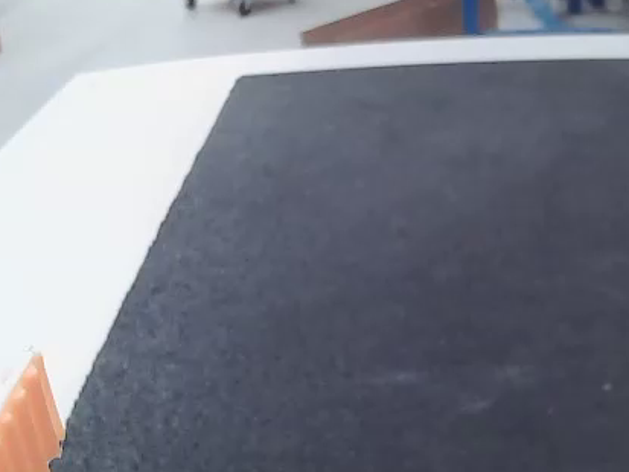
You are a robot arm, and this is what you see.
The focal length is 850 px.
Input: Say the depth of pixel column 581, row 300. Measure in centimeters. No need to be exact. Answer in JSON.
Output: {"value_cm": 49}
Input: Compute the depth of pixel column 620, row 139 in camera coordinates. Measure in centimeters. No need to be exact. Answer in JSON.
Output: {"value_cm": 71}
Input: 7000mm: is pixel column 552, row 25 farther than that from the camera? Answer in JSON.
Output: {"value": false}
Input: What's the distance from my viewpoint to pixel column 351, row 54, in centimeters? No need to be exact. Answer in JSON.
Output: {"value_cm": 102}
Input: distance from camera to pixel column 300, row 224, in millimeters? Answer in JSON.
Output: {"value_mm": 618}
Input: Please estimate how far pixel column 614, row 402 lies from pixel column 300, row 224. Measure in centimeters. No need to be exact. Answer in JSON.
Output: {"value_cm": 29}
